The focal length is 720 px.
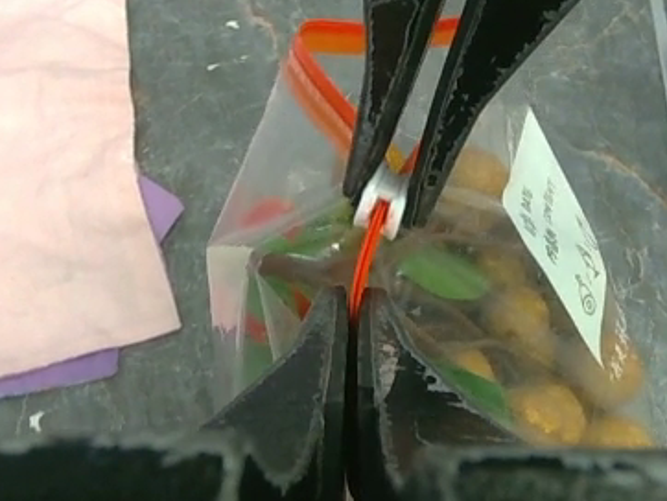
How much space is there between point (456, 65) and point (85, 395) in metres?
0.322

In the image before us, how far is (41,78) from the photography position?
490 millimetres

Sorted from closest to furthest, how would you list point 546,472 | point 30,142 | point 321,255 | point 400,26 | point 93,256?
point 546,472
point 400,26
point 321,255
point 93,256
point 30,142

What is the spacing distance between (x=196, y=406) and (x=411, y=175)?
0.267 meters

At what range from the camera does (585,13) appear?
21.28 inches

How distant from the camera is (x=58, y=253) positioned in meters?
0.424

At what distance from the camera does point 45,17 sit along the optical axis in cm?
52.5

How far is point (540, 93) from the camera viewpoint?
495 millimetres

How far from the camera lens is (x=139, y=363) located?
15.49 inches

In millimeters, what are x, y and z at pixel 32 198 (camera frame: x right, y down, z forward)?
(-182, -32, 442)

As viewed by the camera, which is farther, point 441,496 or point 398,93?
point 398,93

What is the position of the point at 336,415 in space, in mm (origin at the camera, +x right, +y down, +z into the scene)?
(0, 19, 86)

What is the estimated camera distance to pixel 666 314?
1.319 feet

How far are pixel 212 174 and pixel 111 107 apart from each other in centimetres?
8.7

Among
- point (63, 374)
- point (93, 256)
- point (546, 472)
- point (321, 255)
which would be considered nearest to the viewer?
point (546, 472)

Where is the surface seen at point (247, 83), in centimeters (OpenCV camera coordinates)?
(-6.0, -11.8, 50.5)

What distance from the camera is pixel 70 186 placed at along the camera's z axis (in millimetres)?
445

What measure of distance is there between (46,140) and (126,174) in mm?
64

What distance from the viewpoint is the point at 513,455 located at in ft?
0.110

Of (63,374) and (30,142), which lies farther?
(30,142)

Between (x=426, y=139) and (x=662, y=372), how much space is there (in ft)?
1.007

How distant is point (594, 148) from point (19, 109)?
1.247 feet

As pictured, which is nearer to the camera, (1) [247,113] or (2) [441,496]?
(2) [441,496]
